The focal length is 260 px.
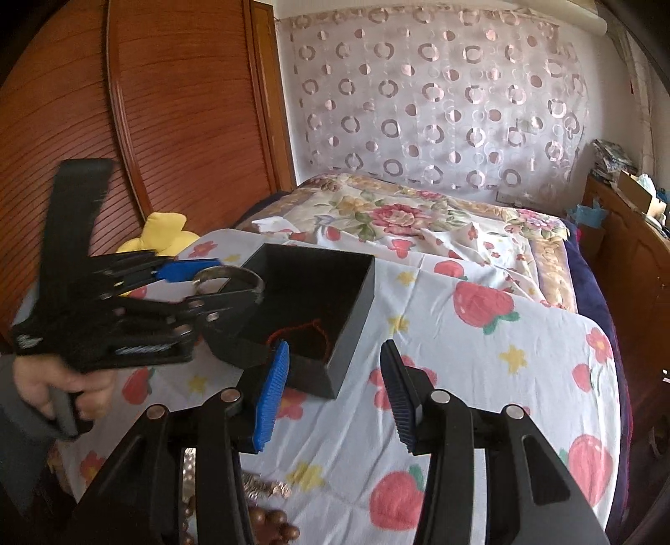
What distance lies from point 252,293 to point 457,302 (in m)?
0.212

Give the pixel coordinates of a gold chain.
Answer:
[268,489]

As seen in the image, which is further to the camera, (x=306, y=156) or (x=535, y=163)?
(x=306, y=156)

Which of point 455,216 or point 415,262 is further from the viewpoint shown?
point 455,216

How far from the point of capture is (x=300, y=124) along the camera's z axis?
1.915 meters

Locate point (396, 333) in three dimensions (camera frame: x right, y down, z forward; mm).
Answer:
(60, 49, 241)

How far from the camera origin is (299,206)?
1066 millimetres

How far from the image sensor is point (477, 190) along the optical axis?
1647 millimetres

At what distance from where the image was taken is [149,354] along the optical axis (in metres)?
0.101

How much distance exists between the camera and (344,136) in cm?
184.0

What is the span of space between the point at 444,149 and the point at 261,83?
1319mm

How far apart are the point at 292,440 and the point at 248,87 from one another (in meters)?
1.321

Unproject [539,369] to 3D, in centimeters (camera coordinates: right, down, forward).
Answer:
(19.7, 8.3, 17.9)

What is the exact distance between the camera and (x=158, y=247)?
60.1cm

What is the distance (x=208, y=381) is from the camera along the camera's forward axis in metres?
0.214

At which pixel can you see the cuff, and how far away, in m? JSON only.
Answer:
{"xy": [228, 277], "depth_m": 0.208}

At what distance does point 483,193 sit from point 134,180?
6.858 feet

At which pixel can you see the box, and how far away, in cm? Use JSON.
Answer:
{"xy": [356, 310], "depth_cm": 20.6}

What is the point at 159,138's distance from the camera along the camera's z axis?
2.105 feet

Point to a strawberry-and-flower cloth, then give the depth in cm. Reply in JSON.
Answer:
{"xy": [482, 344], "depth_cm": 21.6}

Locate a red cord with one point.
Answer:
(312, 331)
